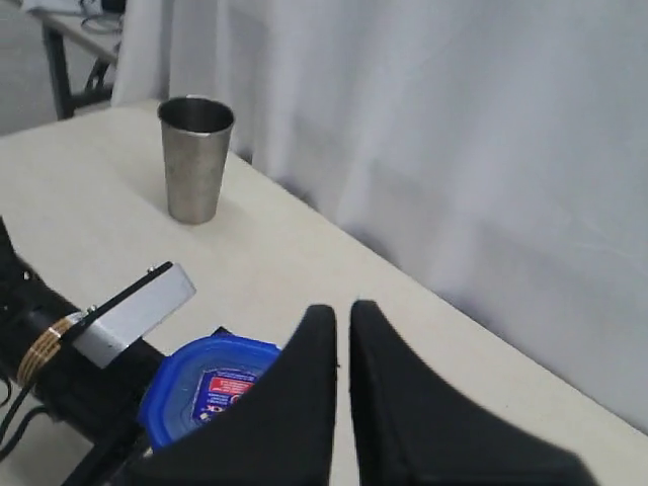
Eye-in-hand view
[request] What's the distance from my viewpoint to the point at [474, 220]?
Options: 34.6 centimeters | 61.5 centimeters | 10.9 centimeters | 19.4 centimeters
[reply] 61.5 centimeters
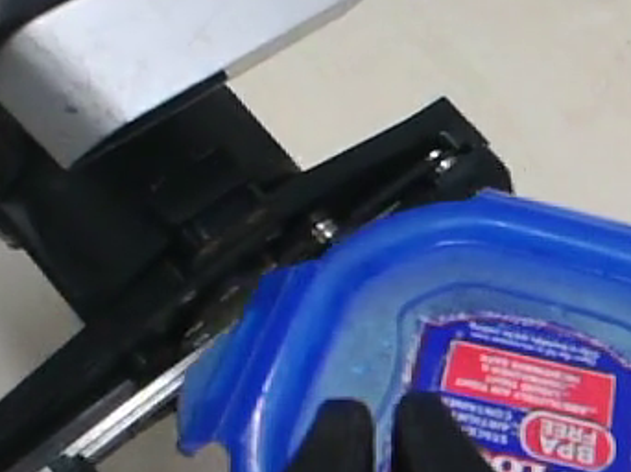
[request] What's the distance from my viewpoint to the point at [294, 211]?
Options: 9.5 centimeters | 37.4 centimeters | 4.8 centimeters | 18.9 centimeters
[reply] 18.9 centimeters
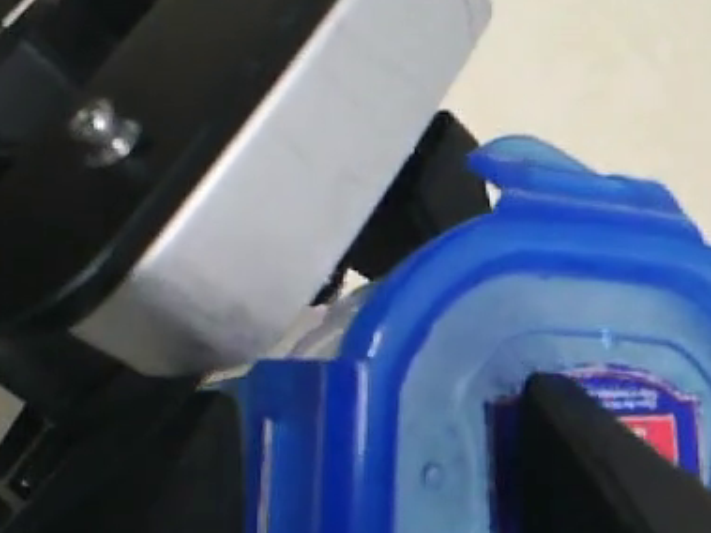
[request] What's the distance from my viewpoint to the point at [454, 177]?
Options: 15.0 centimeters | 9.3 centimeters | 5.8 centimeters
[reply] 15.0 centimeters
